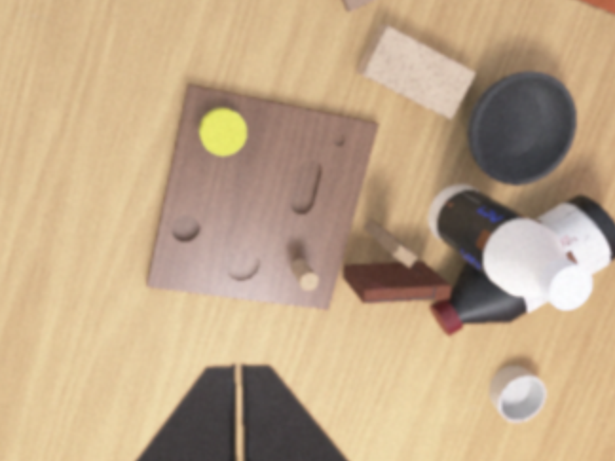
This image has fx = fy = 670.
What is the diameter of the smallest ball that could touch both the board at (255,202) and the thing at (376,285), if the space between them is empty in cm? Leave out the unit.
0.5
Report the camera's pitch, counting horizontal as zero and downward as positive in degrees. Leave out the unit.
64
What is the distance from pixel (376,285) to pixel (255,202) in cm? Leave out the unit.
11.6
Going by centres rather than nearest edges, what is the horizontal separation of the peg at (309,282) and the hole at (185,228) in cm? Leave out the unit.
10.0
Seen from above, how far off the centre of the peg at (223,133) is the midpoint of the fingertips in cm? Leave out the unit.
6.2
